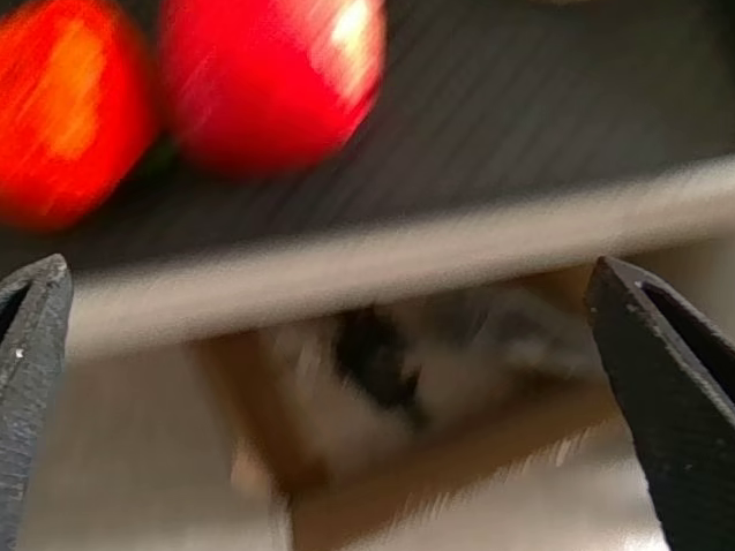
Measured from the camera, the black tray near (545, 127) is 321 mm away.
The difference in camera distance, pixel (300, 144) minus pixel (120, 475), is -846 mm.
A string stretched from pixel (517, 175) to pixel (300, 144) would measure 92 mm.
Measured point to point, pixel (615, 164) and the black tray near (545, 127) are 31 mm apart.
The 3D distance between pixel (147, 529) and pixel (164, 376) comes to 240 mm.
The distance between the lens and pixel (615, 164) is 316 mm.
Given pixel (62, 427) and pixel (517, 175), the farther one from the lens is pixel (62, 427).
